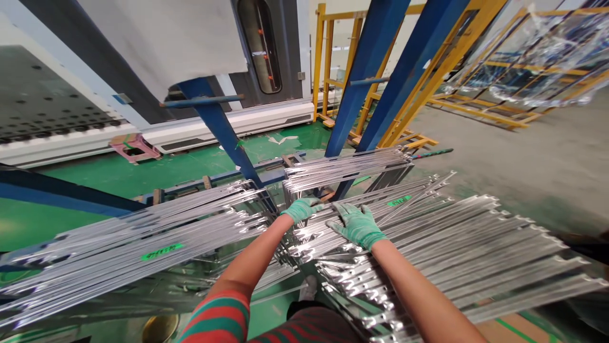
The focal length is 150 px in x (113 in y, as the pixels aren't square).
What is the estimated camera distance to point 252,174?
60.0 centimetres

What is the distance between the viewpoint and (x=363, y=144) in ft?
2.249

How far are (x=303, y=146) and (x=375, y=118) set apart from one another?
1.625 meters

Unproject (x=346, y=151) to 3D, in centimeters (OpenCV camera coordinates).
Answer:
(57.2, -32.8, 182.4)

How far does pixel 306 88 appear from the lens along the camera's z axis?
198.8 cm

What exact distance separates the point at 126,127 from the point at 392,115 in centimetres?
270.1

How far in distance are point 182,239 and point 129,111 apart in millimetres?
1982

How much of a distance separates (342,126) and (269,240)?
0.547m

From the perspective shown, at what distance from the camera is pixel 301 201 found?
0.451 meters

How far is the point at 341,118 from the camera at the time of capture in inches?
21.87

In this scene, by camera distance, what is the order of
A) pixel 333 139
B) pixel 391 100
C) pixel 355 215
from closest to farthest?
pixel 355 215 → pixel 391 100 → pixel 333 139

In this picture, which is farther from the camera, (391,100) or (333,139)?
(333,139)

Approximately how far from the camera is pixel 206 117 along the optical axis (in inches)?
12.68

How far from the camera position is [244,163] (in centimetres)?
51.6

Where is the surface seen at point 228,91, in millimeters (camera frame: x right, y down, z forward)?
(-744, -1105, 1552)

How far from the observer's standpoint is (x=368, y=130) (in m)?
0.626

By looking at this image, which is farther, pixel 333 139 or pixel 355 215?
pixel 333 139

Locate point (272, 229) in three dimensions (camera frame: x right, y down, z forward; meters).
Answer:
(-0.070, 0.191, 0.380)

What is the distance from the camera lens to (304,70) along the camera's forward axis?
5.964ft

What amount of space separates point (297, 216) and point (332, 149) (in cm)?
45.5

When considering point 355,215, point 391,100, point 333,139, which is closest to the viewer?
point 355,215

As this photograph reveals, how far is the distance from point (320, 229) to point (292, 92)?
7.502 ft
